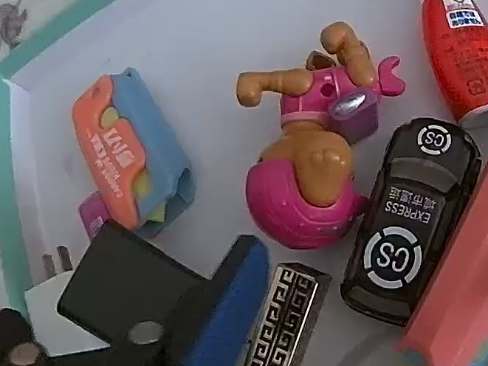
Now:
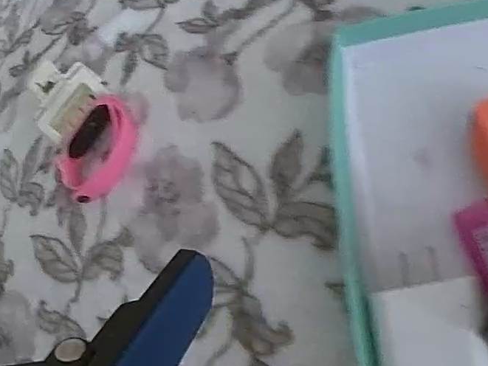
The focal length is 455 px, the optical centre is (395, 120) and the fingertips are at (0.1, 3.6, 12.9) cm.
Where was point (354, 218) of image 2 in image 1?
[19, 232]
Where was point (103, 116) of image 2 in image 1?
out of view
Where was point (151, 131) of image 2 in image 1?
out of view
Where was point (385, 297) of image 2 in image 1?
[25, 296]
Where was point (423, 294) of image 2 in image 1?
[42, 290]
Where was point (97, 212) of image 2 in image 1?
out of view
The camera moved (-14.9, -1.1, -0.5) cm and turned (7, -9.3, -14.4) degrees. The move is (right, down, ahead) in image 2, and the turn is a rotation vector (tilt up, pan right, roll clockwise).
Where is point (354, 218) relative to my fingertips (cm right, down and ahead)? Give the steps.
Match in image 1: (19, 232)
Lens distortion: too large to triangulate
Depth by eye ≈ 18.7 cm
Right of the camera = (x − centre x) × depth / focal length = (354 − 395) × 18.7 / 455 = -1.7 cm
Down from the camera = (y − centre y) × depth / focal length = (218 − 120) × 18.7 / 455 = 4.0 cm
From the fingertips = (right, down, depth) − fingertips = (-1.7, 4.0, 18.7) − (0.1, 3.6, 12.9) = (-1.8, 0.4, 5.8) cm
Is that point where the fingertips would close? no
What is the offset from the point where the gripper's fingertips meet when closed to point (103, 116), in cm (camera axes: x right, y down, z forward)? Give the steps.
Match in image 1: out of view, so can't triangulate
Depth by eye ≈ 24.6 cm
Right of the camera ≈ -18.6 cm
Down from the camera ≈ -0.2 cm
From the fingertips = (right, down, depth) − fingertips = (-18.6, -0.2, 24.6) − (0.1, 3.6, 12.9) = (-18.7, -3.8, 11.7) cm
Is that point where the fingertips would close? no
